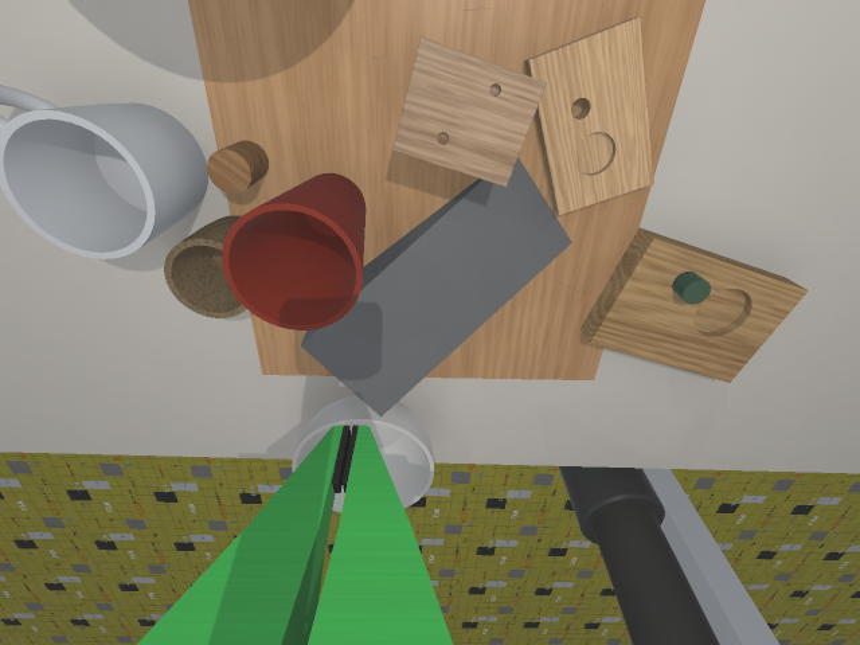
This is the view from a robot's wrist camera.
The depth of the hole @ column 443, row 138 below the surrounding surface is 0.4 cm.
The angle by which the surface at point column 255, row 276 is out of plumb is 5 degrees.
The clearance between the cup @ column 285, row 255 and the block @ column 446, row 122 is 3.8 cm.
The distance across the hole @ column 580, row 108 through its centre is 1.2 cm.
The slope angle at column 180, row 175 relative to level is 89 degrees.
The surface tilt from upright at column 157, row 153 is 1 degree.
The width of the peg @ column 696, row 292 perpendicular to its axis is 1.9 cm.
